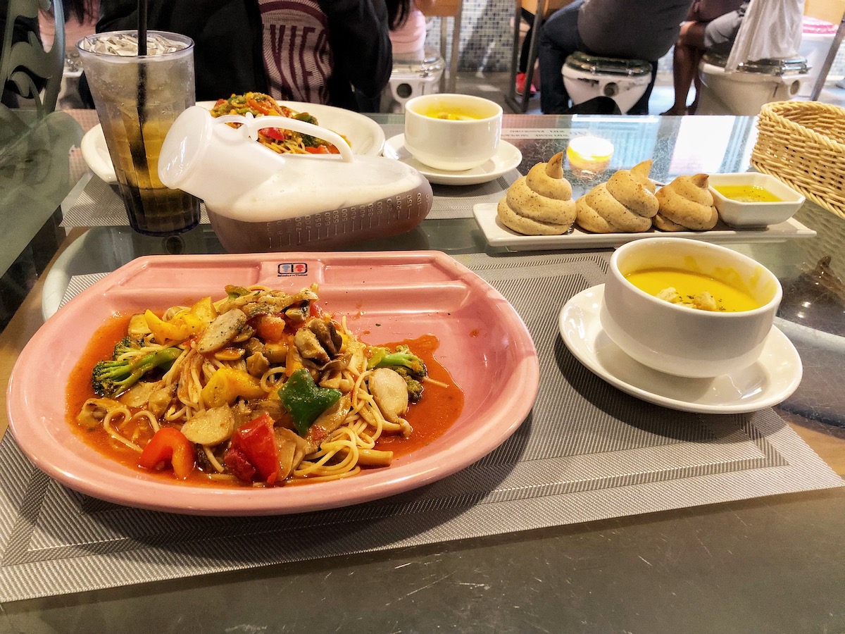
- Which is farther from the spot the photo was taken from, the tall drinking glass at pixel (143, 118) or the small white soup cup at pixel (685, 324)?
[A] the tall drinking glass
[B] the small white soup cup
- A
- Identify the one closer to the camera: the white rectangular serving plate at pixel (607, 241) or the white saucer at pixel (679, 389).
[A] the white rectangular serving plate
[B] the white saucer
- B
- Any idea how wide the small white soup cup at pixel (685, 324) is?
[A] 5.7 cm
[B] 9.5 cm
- B
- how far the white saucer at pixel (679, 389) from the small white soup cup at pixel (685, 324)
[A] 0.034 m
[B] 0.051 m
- B
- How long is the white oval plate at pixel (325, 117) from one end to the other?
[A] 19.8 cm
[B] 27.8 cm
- B
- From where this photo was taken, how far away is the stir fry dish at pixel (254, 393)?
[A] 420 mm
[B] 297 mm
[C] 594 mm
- A
